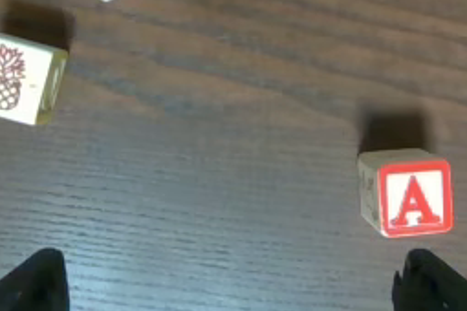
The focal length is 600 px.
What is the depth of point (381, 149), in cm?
26.6
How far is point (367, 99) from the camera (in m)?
0.265
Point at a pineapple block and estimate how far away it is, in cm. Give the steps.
Position in the image: (10, 88)
Edges: (2, 116), (22, 41)
Size in pixels = √((22 - 2)² + (116 - 41)²) = 78 px
Real size ≈ 2.9 cm
Depth = focal length · real size / size in pixels = 600 · 2.9 / 78 = 22.3 cm
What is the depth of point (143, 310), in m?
0.262
